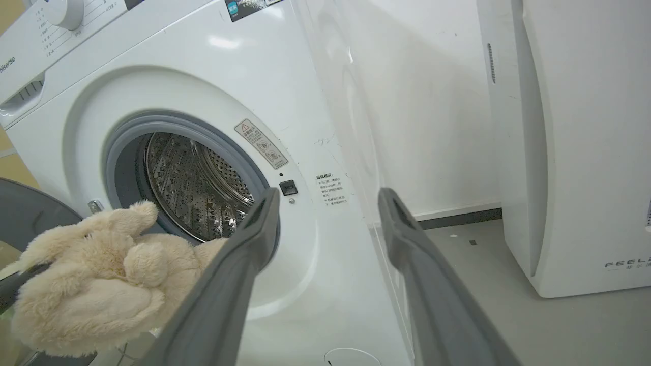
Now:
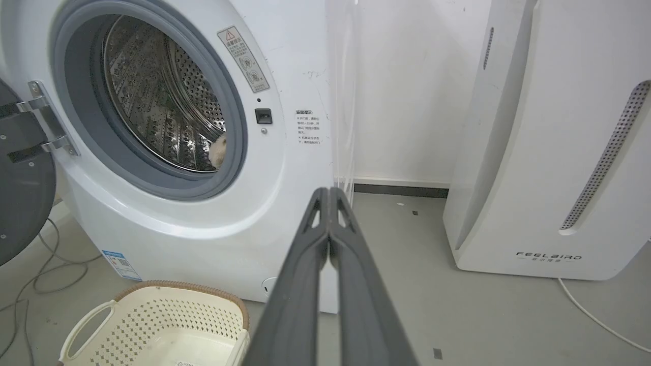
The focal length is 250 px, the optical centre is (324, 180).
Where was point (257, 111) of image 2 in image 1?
[281, 184]
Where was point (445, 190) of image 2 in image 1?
[498, 210]
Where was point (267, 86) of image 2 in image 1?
[286, 161]
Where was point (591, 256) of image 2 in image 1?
out of view
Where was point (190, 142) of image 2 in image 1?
[231, 220]
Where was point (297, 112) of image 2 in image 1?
[317, 177]
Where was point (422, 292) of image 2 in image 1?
[506, 335]
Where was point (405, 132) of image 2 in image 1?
[434, 161]
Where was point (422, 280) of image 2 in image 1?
[502, 320]
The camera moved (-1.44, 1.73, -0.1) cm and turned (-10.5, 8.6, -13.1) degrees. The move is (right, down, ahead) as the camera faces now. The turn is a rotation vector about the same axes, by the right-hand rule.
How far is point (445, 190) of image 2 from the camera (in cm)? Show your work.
Match in image 1: (498, 210)
Lens distortion: small
Corrected for the turn = (498, 210) rotated by (10.5, -8.6, 13.1) degrees = (440, 195)
Disparity in x = 440 − 445 = -5 px, too small to triangulate
Depth by eye ≈ 90.5 cm
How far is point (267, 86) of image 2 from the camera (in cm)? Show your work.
Match in image 1: (286, 161)
Lens distortion: small
Corrected for the turn = (286, 161) rotated by (10.5, -8.6, 13.1) degrees = (256, 99)
Disparity in y = 99 − 86 = 13 px
Pixels from centre = 99 − 180 = -81 px
Depth = (focal length × move down − pixels from centre × move ahead) ÷ disparity = (250 × 1.73 − (-81) × (-0.1)) ÷ 13 = (432.5 − 8.1) ÷ 13 = 424.4 ÷ 13 = 32.6 cm
